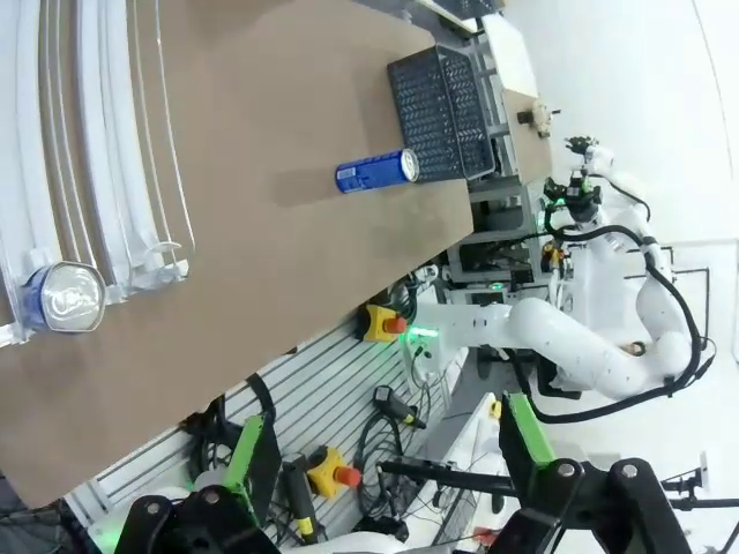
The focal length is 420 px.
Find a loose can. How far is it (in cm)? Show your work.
Pixel: (378, 172)
Edges: (374, 156), (379, 187)
Size in the image = sqrt((379 - 374)**2 + (187 - 156)**2) = 31 px
Actual size ~ 5.1 cm
Depth = focal length * actual size / size in the image = 420 * 5.1 / 31 = 69.1 cm
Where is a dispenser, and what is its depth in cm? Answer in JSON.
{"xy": [97, 139], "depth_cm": 34.5}
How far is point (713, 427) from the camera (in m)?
2.203
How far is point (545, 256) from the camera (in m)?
2.902
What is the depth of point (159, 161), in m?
0.416
